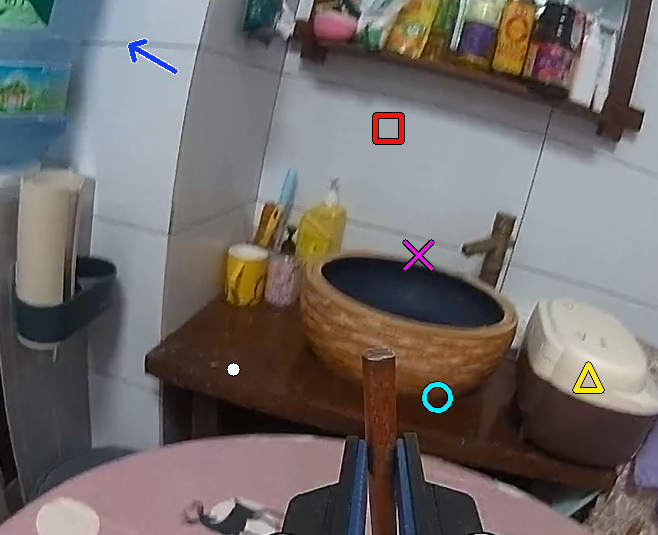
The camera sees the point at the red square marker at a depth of 107 cm.
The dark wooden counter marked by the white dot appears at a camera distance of 79 cm.
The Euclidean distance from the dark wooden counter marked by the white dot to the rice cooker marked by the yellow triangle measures 54 cm.
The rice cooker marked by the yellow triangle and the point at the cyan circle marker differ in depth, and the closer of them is the rice cooker marked by the yellow triangle.
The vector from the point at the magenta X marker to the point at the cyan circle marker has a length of 42 cm.
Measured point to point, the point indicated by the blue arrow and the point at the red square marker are 57 cm apart.
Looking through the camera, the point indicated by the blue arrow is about 72 cm away.
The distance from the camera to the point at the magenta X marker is 112 cm.
